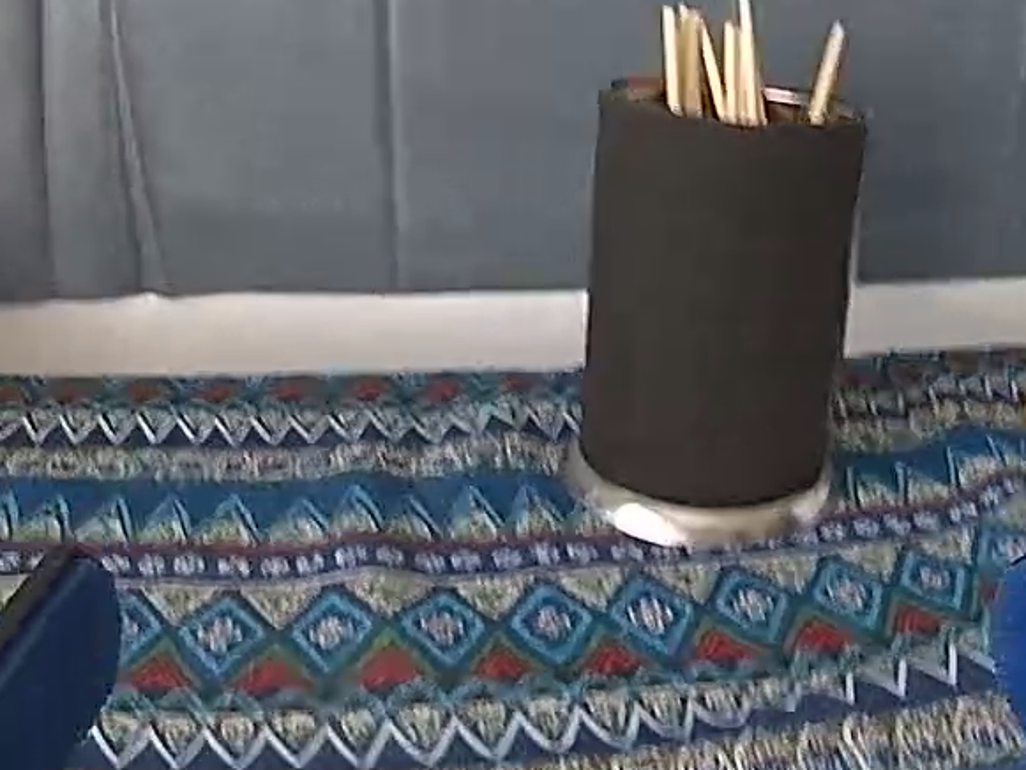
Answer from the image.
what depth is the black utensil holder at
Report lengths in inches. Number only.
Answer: 15.4
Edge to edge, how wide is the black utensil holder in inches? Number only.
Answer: 3.9
